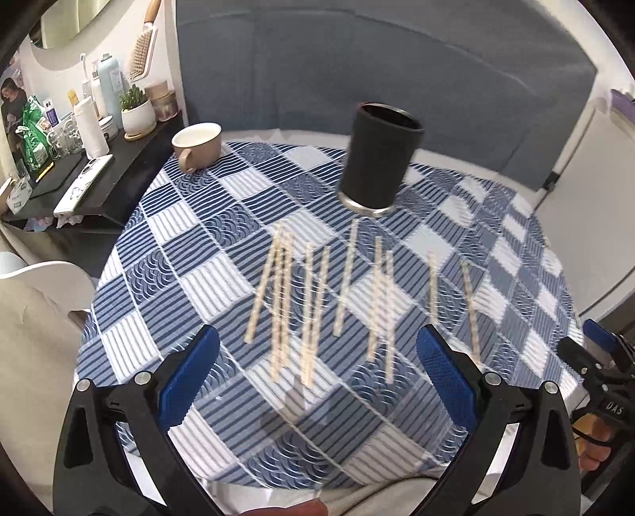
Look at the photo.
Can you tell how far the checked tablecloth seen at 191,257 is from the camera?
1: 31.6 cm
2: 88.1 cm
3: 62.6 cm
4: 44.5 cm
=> 1
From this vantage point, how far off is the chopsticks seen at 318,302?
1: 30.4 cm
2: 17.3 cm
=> 1
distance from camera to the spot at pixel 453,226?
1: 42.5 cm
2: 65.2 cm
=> 1
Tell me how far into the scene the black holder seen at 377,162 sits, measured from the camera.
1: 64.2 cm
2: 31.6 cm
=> 2
